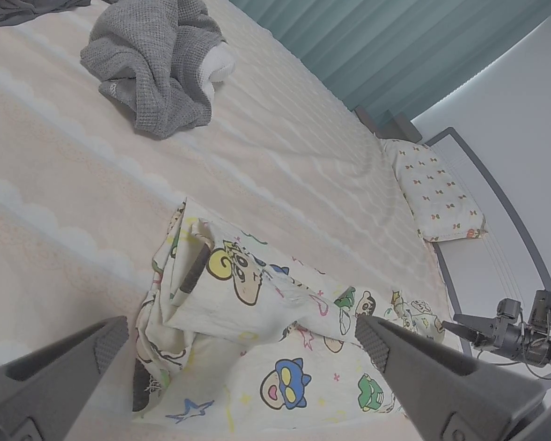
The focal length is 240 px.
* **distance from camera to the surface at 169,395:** 11 cm
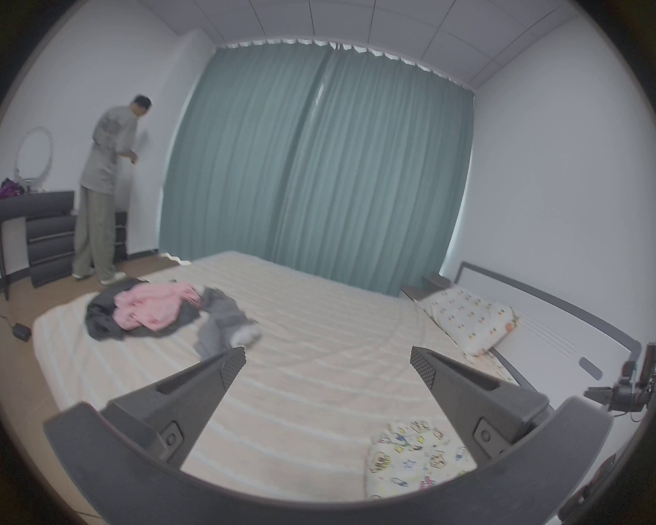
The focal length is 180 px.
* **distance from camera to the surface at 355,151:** 146 cm
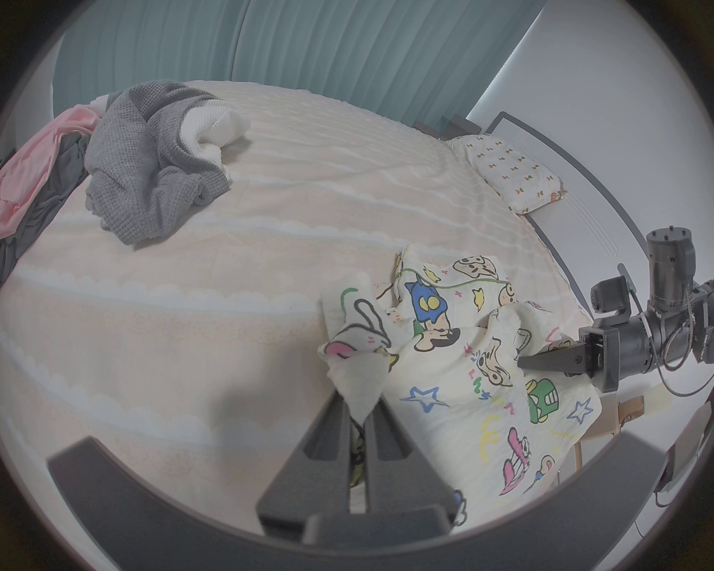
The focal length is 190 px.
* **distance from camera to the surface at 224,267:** 12 cm
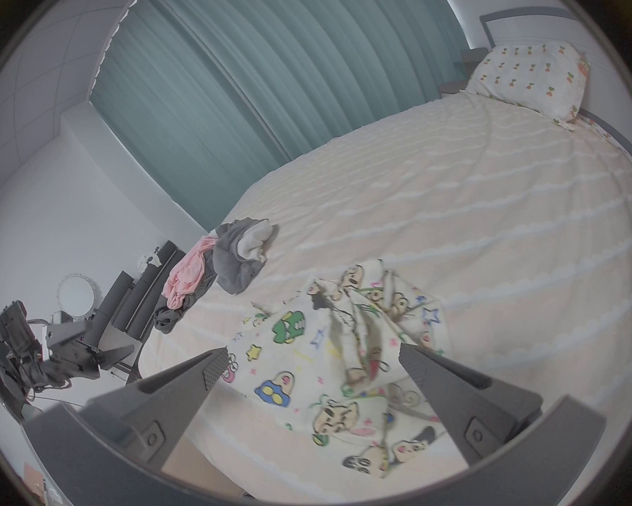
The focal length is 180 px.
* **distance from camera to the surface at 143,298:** 144 cm
